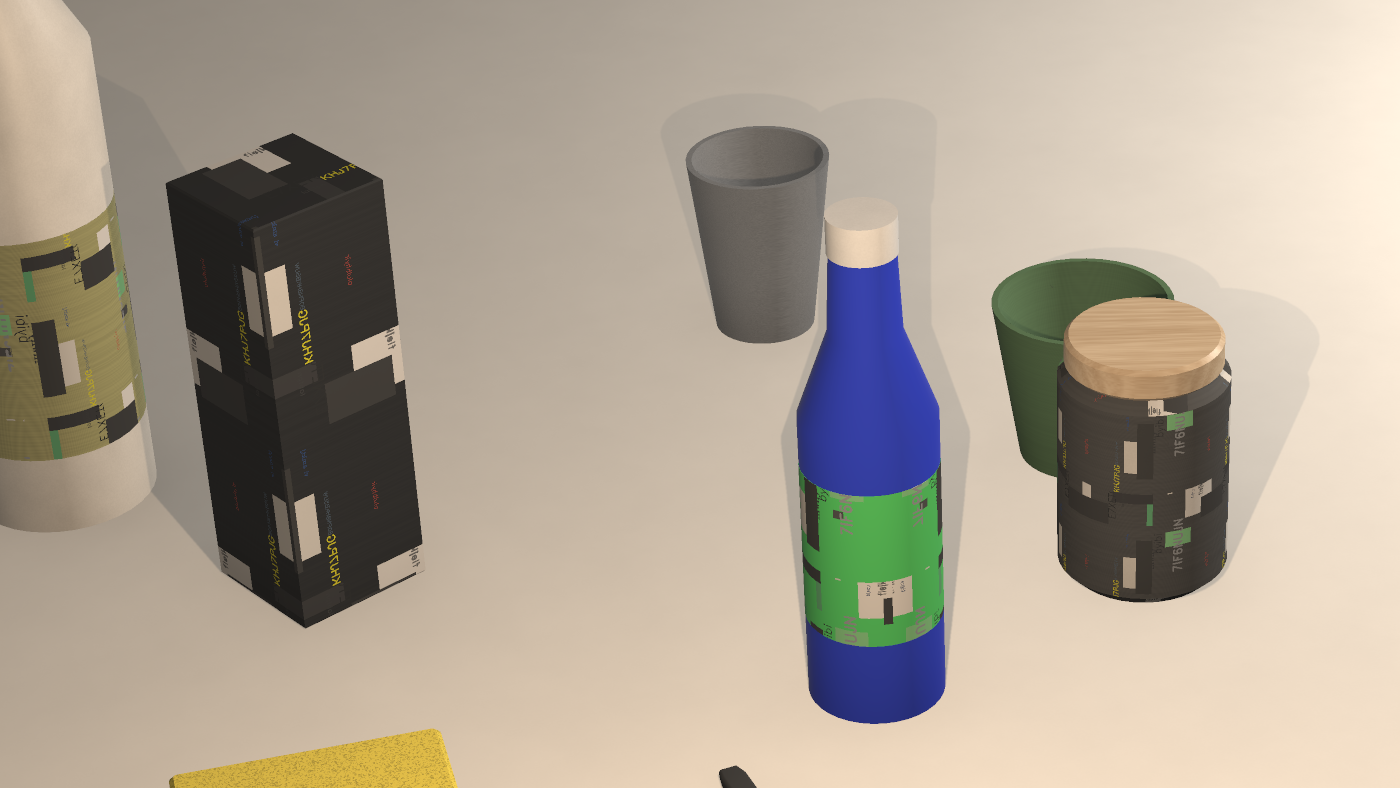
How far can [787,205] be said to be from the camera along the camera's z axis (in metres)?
1.753

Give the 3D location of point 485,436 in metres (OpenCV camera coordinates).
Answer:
(-0.106, 0.021, 1.733)

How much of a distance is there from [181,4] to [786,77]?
41.2cm

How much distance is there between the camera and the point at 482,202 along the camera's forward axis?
195.8 centimetres

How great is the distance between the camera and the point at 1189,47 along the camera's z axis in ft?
6.845

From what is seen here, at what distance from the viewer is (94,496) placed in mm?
1673

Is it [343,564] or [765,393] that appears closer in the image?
[343,564]

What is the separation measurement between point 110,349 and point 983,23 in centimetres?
69.2

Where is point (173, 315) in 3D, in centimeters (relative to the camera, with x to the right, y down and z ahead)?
(-28.0, -4.2, 186.1)

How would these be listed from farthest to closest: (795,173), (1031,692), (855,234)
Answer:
(795,173) > (1031,692) > (855,234)

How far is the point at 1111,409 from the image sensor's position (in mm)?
1523

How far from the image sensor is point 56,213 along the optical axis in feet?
5.247

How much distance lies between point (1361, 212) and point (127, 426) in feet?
2.225

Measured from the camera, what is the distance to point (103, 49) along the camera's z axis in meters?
2.170

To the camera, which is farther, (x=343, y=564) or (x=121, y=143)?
(x=121, y=143)

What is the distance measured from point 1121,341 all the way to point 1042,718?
17.1 centimetres

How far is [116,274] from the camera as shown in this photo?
64.71 inches
